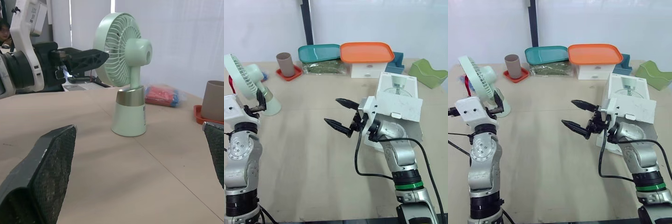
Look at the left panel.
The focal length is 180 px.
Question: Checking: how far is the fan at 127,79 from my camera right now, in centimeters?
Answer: I'd estimate 36.9 cm.

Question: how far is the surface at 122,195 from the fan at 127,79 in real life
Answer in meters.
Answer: That's roughly 0.216 m.

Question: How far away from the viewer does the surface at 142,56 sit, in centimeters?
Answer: It's 34.0 cm away.

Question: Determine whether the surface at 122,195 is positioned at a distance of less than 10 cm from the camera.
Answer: No

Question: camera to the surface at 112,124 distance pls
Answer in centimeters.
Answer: The depth is 42.3 cm.

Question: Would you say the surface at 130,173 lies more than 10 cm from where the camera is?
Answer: Yes

